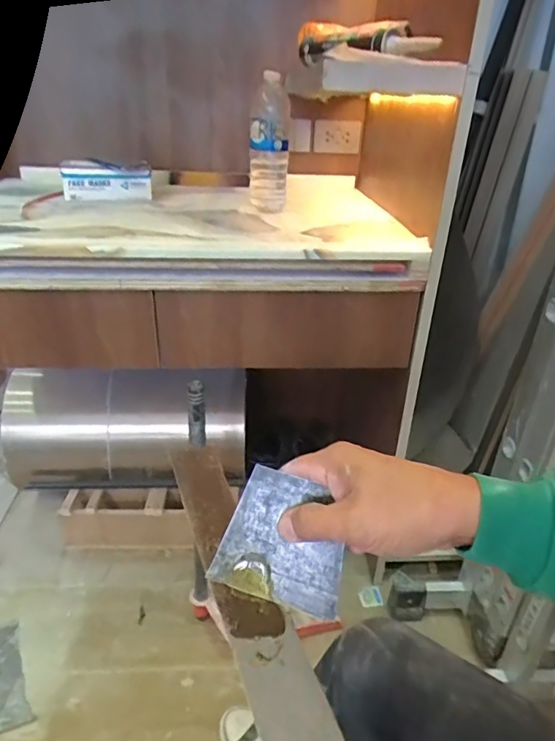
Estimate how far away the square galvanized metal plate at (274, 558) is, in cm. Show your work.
Endpoints: (205, 571), (337, 617)
Real size ≈ 10.6 cm
Size in the image = √((337 - 205)² + (617 - 571)²) = 140 px
Focal length ≈ 500 px
Depth = focal length × real size / size in the image = 500 × 10.6 / 140 = 37.9 cm
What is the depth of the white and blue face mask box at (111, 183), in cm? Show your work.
Endpoints: (61, 180), (151, 180)
Real size ≈ 18.2 cm
Size in the image = 151 - 61 = 90 px
Depth = focal length × real size / size in the image = 500 × 18.2 / 90 = 101.1 cm
